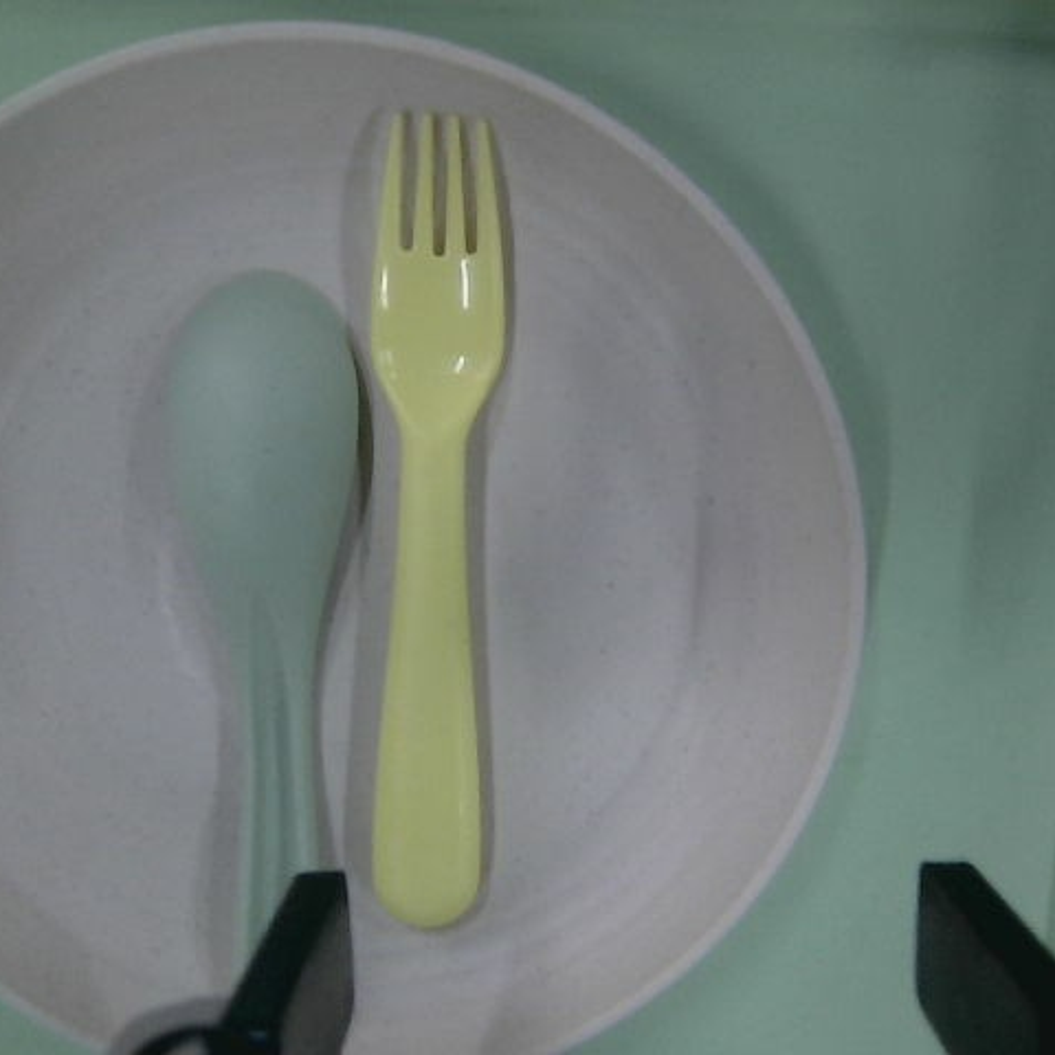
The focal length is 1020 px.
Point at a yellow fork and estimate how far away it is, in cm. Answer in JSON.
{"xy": [438, 284], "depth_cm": 19.3}
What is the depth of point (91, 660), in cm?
21.1
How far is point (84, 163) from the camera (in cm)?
17.9
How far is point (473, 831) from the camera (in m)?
0.214
